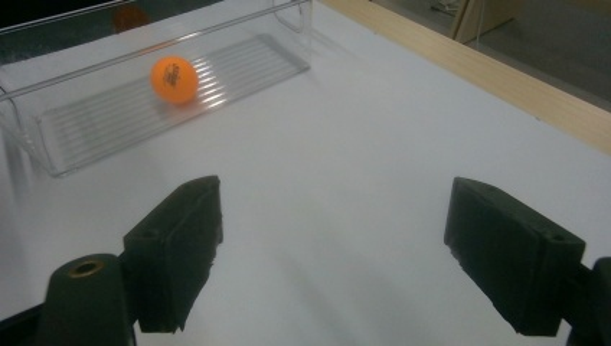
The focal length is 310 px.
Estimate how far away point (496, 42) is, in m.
1.639
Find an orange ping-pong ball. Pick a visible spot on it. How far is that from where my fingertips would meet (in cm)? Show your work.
Where the fingertips would meet: pixel (329, 191), depth ~ 11.2 cm
Orange ping-pong ball: pixel (172, 71), depth ~ 26.7 cm
Forward = object depth - fingertip depth = 26.7 - 11.2 = 15.5 cm
Right of the fingertips ~ -12.2 cm
Down from the fingertips ~ -9.3 cm
Total distance = sqrt(forward**2 + right**2 + down**2) = sqrt(15.5**2 + (-12.2)**2 + (-9.3)**2) = 21.8 cm
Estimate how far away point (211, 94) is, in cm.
30.3
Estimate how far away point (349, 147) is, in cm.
26.0
